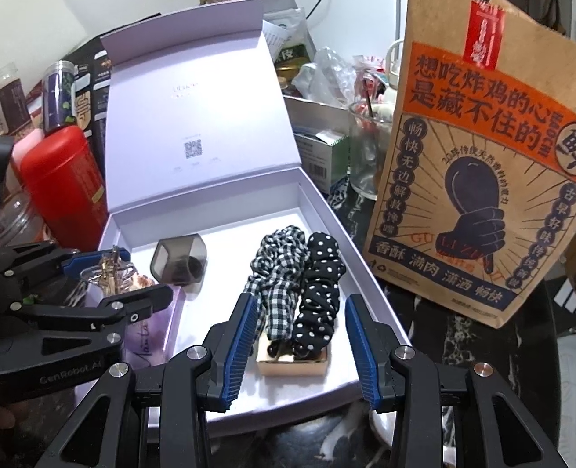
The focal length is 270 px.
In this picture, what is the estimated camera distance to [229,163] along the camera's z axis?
10.82 inches

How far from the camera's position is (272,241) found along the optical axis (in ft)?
0.624

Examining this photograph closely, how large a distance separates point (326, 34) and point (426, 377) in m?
0.958

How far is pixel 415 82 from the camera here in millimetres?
126

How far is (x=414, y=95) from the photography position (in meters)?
0.132

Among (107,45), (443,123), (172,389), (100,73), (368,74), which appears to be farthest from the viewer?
(368,74)

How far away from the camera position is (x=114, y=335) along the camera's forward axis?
0.330 ft

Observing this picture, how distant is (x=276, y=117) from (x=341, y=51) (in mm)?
680

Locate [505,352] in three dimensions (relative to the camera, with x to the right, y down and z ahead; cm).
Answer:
(19.2, 10.8, 16.6)

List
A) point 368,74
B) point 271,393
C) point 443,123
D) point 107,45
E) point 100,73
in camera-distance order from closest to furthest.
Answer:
point 443,123
point 271,393
point 107,45
point 100,73
point 368,74

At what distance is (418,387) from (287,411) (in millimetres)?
96

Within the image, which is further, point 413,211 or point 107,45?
point 107,45

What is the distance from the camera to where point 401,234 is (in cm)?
19.8

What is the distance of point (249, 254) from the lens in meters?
0.273

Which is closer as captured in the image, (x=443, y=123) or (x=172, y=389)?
(x=172, y=389)

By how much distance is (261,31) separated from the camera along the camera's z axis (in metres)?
0.301

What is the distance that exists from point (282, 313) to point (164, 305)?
0.079 m

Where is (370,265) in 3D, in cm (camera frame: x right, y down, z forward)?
(7.3, 2.8, 23.4)

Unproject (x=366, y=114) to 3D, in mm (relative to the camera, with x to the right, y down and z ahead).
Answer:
(99, -153, 311)

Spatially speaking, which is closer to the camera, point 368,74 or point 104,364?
point 104,364

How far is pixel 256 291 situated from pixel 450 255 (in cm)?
14.5

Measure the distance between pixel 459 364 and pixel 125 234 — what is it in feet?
1.177

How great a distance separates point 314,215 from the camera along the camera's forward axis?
27.1cm
